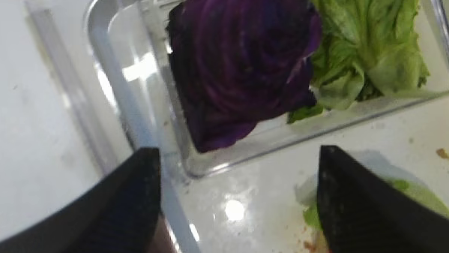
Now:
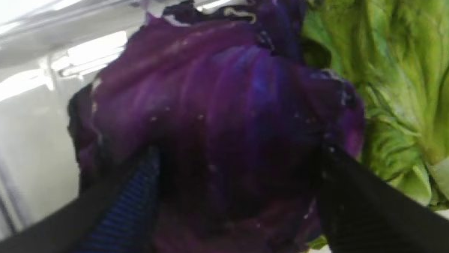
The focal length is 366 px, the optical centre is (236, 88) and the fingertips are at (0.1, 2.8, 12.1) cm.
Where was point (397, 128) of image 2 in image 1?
[343, 40]
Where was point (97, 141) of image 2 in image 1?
[183, 29]
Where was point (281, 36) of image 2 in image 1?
out of view
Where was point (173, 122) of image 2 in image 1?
[223, 16]
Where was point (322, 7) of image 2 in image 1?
out of view
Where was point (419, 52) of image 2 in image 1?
out of view
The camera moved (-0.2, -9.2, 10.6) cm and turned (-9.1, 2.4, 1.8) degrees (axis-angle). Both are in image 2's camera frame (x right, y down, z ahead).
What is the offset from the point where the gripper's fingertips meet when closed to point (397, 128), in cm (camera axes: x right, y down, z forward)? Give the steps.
Same point in image 1: (343, 40)
Lens distortion: small
With the camera's turn undone = (343, 40) rotated by (9.1, -2.4, -1.8) degrees = (327, -23)
Shift in y = -23 - 128 = -151 px
Pixels from centre = -23 - 88 = -111 px
Depth = (focal length * move down - pixels from centre * move ahead) / shift = (366 * (-9.2) - (-111) * 10.6) / (-151) = (-3367.2 - (-1176.6)) / (-151) = -2190.6 / (-151) = 14.5 cm
Right of the camera = (x - centre x) * depth / focal length = (397 - 236) * 14.5 / 366 = 6.4 cm
Down from the camera = (y - centre y) * depth / focal length = (128 - 88) * 14.5 / 366 = 1.6 cm
From the fingertips = (right, down, depth) - fingertips = (6.4, 1.6, 14.5) - (0.1, 2.8, 12.1) = (6.3, -1.2, 2.4) cm
Between the fingers? no
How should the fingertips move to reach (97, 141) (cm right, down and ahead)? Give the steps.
Same point in image 1: (183, 29)
Lens distortion: small
With the camera's turn undone = (183, 29) rotated by (9.1, -2.4, -1.8) degrees = (162, -31)
Shift in y = -31 - 141 = -172 px
Pixels from centre = -31 - 88 = -119 px
Depth = (focal length * move down - pixels from centre * move ahead) / shift = (366 * (-9.2) - (-119) * 10.6) / (-172) = (-3367.2 - (-1261.4)) / (-172) = -2105.8 / (-172) = 12.2 cm
Right of the camera = (x - centre x) * depth / focal length = (97 - 236) * 12.2 / 366 = -4.6 cm
Down from the camera = (y - centre y) * depth / focal length = (141 - 88) * 12.2 / 366 = 1.8 cm
From the fingertips = (right, down, depth) - fingertips = (-4.6, 1.8, 12.2) - (0.1, 2.8, 12.1) = (-4.7, -1.0, 0.1) cm
Between the fingers? maybe
